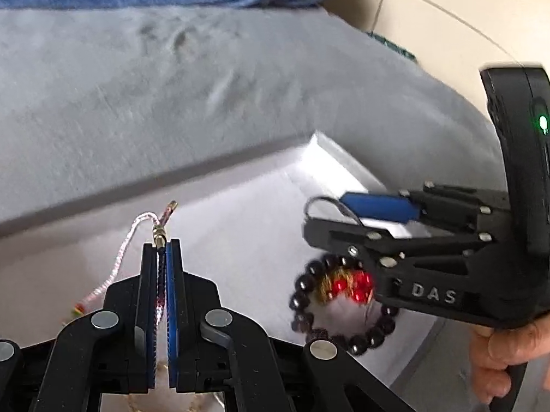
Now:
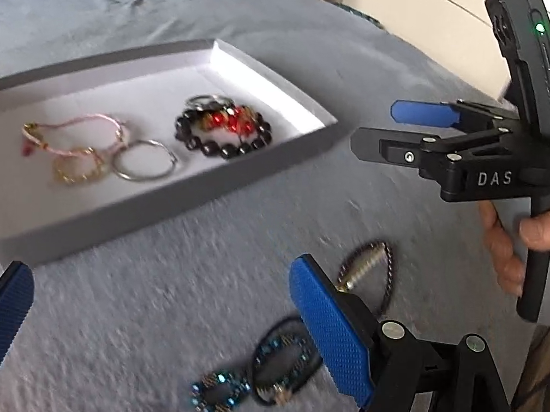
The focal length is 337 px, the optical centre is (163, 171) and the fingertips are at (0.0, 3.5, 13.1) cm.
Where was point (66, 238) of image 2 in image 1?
out of view
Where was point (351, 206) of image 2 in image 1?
[462, 380]
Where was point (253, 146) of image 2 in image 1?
[383, 331]
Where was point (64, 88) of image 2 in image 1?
[113, 221]
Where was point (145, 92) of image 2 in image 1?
[232, 227]
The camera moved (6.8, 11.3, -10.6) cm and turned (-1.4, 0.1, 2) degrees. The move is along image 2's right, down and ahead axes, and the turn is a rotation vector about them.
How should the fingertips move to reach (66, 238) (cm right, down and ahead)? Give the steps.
Match in image 1: out of view, so can't triangulate
Estimated depth ≈ 18.2 cm
Right of the camera ≈ -5.4 cm
Down from the camera ≈ 3.8 cm
From the fingertips = (right, down, depth) − fingertips = (-5.4, 3.8, 18.2) − (0.0, 3.5, 13.1) = (-5.4, 0.3, 5.1) cm
Between the fingers? no
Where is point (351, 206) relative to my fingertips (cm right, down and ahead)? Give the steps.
Match in image 1: (462, 380)
Lens distortion: too large to triangulate
Estimated depth ≈ 24.4 cm
Right of the camera ≈ 15.4 cm
Down from the camera ≈ 2.9 cm
From the fingertips = (right, down, depth) − fingertips = (15.4, 2.9, 24.4) − (0.0, 3.5, 13.1) = (15.4, -0.6, 11.3) cm
Between the fingers? no
